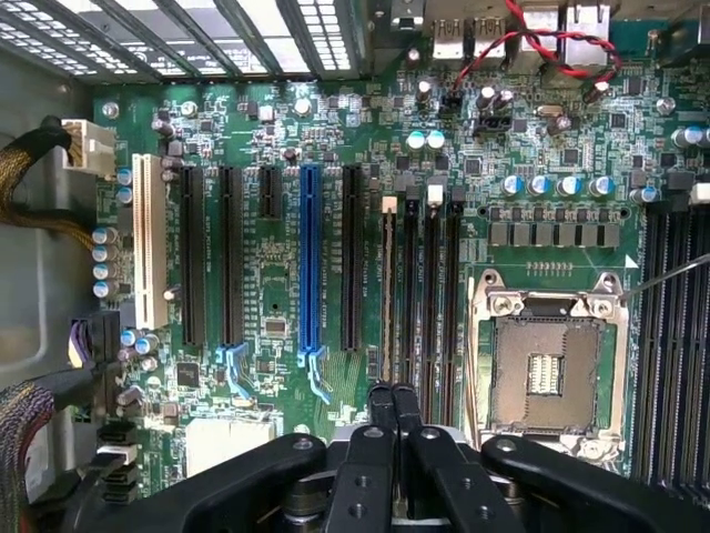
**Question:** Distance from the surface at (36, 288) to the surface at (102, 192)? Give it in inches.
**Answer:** roughly 2.3 inches

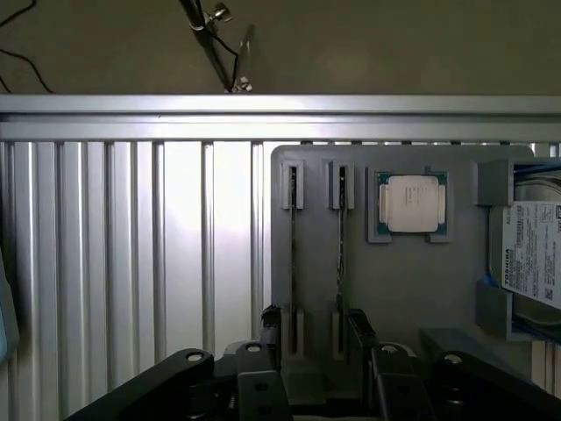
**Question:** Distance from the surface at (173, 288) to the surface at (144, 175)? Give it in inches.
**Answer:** roughly 3.6 inches

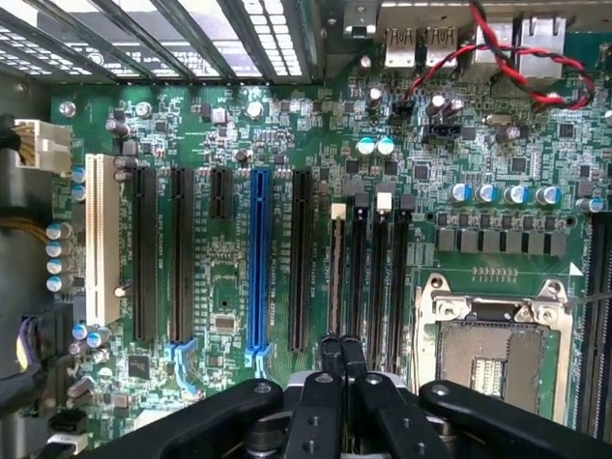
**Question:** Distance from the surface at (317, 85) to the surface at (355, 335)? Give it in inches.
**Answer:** roughly 5.0 inches

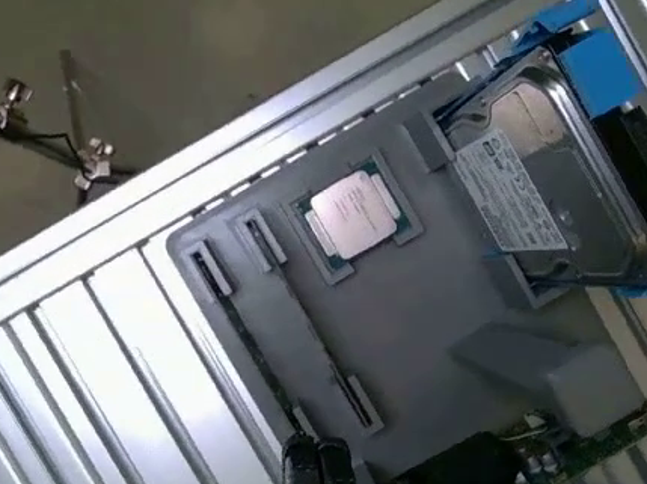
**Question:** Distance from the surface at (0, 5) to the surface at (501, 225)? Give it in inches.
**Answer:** roughly 48.5 inches

